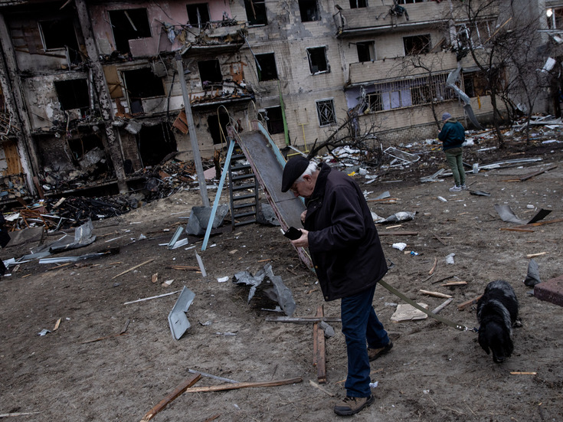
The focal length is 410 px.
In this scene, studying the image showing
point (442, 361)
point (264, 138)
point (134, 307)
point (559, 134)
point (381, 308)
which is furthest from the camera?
point (559, 134)

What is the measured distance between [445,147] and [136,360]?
8826 millimetres

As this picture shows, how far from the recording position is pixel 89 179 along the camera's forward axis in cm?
2370

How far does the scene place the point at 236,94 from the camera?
23510mm

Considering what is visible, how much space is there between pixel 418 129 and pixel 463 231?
20281 millimetres

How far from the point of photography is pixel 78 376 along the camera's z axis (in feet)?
14.1

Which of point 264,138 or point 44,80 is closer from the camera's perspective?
point 264,138

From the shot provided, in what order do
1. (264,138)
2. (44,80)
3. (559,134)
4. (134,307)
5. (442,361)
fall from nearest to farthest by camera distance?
(442,361), (134,307), (264,138), (559,134), (44,80)

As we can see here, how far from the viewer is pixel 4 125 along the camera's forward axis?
22.0m

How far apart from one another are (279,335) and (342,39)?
2424cm

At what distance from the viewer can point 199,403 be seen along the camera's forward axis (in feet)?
11.5

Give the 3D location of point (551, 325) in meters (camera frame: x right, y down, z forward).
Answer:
(2.52, 1.06, 3.66)

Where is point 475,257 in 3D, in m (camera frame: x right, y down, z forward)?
(2.75, 0.66, 5.65)

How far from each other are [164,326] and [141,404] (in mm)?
1560

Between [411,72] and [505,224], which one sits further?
[411,72]

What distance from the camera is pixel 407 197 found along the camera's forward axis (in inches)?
401

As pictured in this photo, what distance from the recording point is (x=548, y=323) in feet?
12.1

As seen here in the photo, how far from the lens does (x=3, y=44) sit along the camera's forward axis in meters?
21.9

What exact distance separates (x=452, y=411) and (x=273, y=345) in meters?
1.99

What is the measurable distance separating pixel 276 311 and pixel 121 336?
1.86 m

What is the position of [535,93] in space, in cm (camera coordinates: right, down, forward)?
(1531, -707, 2371)

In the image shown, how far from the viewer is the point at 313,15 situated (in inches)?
1013
